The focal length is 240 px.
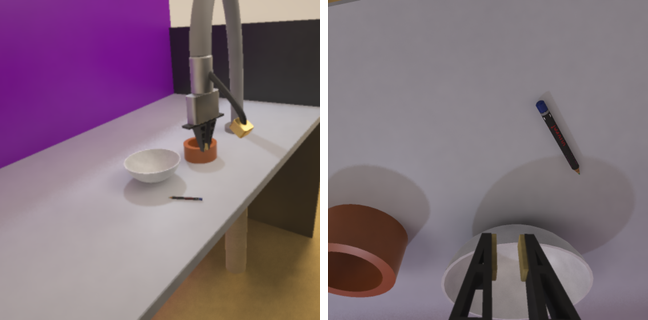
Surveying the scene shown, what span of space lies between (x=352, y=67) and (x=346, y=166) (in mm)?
97

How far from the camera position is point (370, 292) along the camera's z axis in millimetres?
270

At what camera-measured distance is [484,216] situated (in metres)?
0.268

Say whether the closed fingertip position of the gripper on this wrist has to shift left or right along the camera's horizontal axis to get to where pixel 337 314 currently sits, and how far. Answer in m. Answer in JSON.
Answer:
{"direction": "left", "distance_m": 0.265}

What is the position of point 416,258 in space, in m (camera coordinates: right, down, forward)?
(-0.093, 0.129, 0.316)

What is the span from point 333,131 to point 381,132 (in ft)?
0.132

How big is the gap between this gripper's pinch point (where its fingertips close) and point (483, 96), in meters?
0.121

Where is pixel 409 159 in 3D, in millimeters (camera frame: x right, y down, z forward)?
(-73, -1, 223)

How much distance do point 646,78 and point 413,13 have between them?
0.563 feet

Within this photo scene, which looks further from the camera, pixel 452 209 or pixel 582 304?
pixel 582 304

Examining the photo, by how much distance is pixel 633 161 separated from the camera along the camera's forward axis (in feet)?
0.737

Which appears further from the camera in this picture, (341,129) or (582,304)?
(582,304)

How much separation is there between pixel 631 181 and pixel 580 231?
84mm

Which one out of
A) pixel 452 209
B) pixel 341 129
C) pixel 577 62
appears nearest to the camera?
pixel 577 62

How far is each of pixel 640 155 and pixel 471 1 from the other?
190 mm

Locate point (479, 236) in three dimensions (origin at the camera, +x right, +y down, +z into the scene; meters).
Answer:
(-0.009, 0.076, 0.239)

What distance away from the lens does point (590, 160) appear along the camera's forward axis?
8.81 inches

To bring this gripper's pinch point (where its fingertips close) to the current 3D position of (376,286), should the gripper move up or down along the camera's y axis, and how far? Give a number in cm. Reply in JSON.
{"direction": "down", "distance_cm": 10.6}

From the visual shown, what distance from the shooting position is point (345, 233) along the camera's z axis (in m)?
0.228

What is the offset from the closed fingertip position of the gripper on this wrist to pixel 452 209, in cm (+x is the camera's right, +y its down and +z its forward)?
(-4.6, 2.0, 16.1)

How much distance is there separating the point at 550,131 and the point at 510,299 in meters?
0.234

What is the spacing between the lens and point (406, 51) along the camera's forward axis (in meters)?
0.169

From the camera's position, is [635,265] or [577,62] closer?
[577,62]

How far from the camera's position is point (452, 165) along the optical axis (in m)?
0.227

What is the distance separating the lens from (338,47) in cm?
16.8

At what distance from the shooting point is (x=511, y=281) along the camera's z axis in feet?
1.048

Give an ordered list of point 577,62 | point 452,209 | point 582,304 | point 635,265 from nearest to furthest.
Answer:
point 577,62 < point 452,209 < point 635,265 < point 582,304
